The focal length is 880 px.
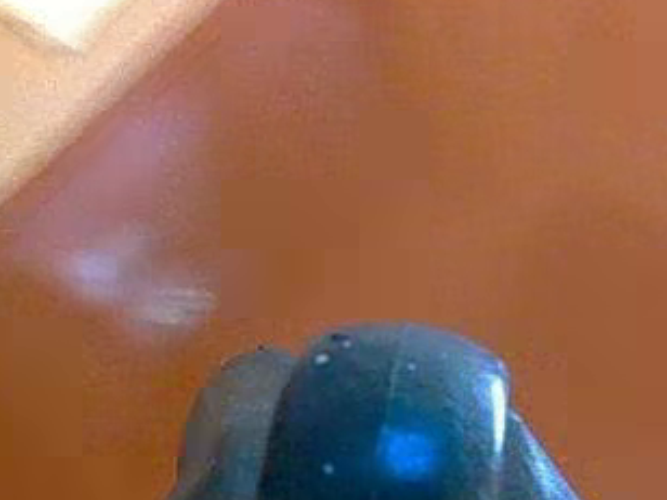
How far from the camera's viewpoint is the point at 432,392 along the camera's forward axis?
0.064 m

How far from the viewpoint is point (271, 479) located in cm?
6.1

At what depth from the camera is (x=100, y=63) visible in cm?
93.7

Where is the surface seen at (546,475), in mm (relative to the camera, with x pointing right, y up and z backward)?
(17, -18, -69)

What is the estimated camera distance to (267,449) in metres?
0.064

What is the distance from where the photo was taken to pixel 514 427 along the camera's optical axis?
0.236 ft

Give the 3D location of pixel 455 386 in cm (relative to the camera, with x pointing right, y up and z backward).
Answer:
(0.9, -1.0, -6.5)

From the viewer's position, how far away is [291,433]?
0.062 metres

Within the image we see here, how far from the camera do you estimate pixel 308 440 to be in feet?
0.200

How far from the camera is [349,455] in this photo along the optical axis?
0.060 meters

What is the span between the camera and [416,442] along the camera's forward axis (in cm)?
6.0
